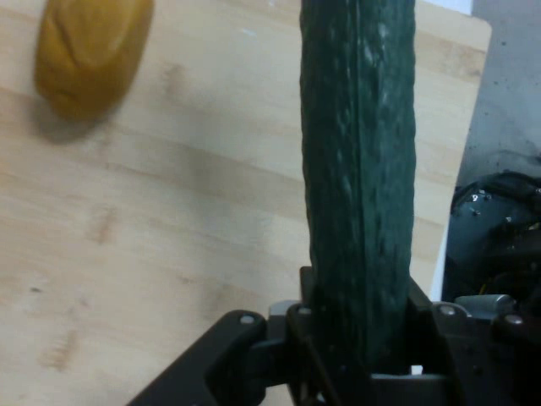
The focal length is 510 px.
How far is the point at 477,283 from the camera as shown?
2.405 feet

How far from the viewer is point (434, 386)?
0.11 m

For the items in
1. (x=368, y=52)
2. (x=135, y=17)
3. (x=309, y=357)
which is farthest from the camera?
(x=135, y=17)

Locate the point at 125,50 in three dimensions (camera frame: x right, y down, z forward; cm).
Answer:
(-8.0, -8.4, 28.2)

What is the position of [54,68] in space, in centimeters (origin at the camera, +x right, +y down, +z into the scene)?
(-11.4, -7.0, 27.1)

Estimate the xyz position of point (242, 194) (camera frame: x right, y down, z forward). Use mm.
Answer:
(-18, -5, 310)

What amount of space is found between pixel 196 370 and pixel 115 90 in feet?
0.72

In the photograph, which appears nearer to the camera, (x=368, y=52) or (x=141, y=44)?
(x=368, y=52)

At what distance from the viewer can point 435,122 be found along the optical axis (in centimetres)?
32.9

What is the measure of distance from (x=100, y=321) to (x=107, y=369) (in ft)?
0.09

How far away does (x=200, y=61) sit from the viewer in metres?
0.32

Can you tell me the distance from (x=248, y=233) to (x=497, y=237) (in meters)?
0.56

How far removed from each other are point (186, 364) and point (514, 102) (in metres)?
1.11

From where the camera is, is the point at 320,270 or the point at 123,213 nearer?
the point at 320,270

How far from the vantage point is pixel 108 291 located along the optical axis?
0.29 meters

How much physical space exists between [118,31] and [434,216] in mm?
213

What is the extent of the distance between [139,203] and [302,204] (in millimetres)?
97

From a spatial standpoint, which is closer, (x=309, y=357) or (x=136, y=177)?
(x=309, y=357)

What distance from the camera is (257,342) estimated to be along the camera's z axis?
0.13 m

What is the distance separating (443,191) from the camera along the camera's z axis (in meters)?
0.32

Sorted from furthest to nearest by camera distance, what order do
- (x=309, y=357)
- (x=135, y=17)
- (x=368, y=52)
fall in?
(x=135, y=17) > (x=368, y=52) > (x=309, y=357)

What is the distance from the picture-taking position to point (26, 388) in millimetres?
282

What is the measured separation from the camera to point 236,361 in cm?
12.0
